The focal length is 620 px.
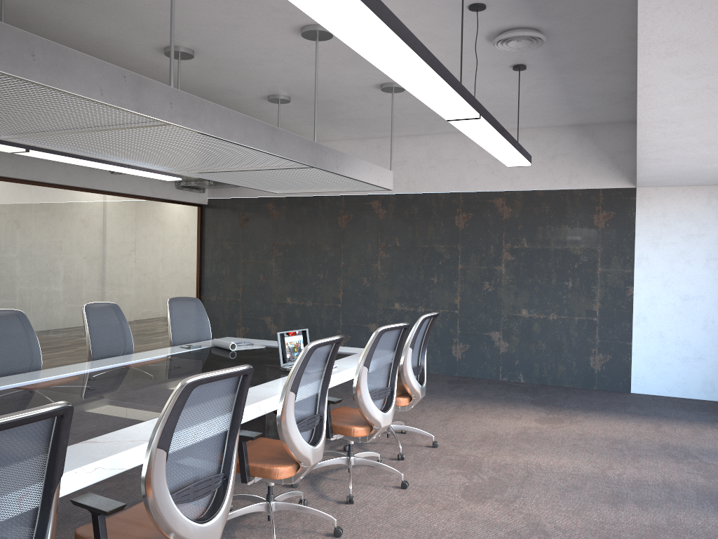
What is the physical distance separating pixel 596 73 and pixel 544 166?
95.3 inches

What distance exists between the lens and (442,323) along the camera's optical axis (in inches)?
342

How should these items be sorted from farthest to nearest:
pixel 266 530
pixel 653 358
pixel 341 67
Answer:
pixel 653 358, pixel 341 67, pixel 266 530

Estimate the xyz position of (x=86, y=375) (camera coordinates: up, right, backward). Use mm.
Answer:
(-736, -1888, -4309)

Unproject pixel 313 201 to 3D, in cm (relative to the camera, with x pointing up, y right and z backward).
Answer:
(105, -70, -951)

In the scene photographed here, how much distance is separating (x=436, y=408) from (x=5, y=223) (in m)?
5.33

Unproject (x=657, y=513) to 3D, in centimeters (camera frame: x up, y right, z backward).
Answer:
(-157, 192, -399)

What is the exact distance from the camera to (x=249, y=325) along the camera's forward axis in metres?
10.0

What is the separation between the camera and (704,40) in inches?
103

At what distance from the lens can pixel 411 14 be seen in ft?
14.6

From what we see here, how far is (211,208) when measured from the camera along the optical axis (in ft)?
33.7

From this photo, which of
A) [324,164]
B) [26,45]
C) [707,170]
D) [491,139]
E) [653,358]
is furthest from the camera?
[653,358]

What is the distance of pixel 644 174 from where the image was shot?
21.5 ft

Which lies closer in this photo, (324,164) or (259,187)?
(324,164)

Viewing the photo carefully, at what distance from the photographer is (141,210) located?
9114 millimetres

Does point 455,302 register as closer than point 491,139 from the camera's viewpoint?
No

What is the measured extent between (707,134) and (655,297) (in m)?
3.56

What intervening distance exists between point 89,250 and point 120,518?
6.27 metres

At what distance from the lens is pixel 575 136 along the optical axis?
26.1 ft

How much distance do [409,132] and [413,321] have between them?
2639 mm

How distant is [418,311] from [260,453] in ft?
17.8

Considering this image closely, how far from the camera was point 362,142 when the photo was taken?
9162 millimetres

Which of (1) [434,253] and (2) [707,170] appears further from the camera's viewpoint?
(1) [434,253]
